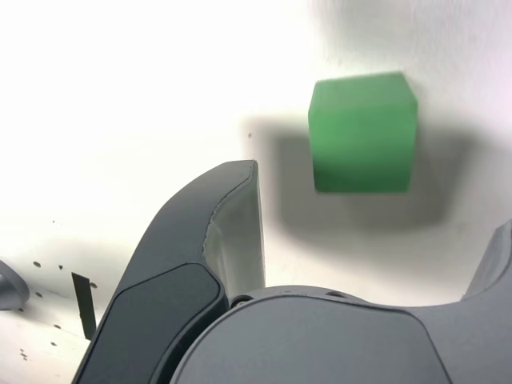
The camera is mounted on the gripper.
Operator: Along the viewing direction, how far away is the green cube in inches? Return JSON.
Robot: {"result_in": 4.7}
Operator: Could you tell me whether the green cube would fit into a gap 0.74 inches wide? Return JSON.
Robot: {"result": false}
